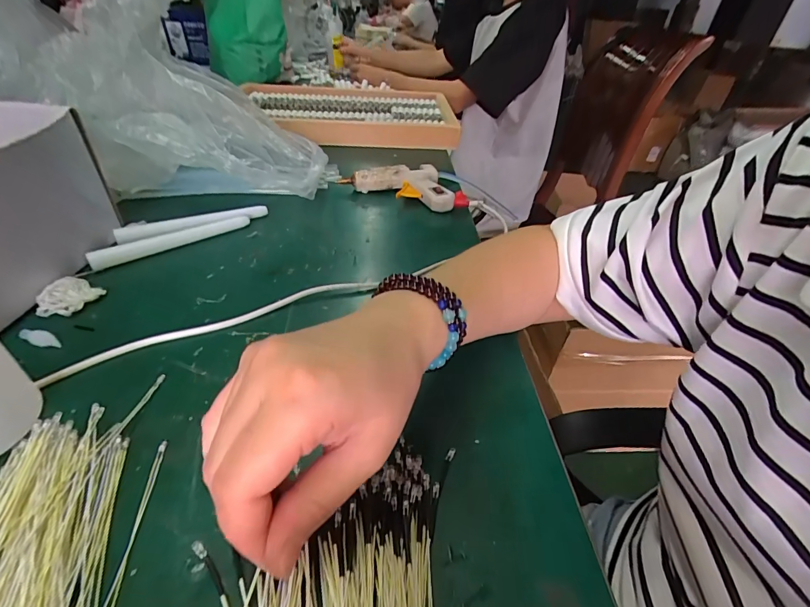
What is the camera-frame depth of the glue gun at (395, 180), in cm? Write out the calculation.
Edge pixels: (354, 172), (469, 202)
True size across the view: about 16.4 cm
Apparent size = sqrt((469 - 354)^2 + (202 - 172)^2) = 119 px
Focal length: about 390 px
Depth = focal length * true size / apparent size = 390 * 16.4 / 119 = 53.7 cm
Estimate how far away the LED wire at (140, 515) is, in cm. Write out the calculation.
Edge pixels: (164, 441), (108, 606)
True size across the view: about 8.5 cm
Apparent size = sqrt((164 - 108)^2 + (606 - 441)^2) = 174 px
Depth = focal length * true size / apparent size = 390 * 8.5 / 174 = 19.1 cm
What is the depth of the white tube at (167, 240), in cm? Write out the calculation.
Edge pixels: (88, 263), (250, 222)
True size across the view: about 17.3 cm
Apparent size = sqrt((250 - 88)^2 + (263 - 222)^2) = 167 px
Depth = focal length * true size / apparent size = 390 * 17.3 / 167 = 40.4 cm
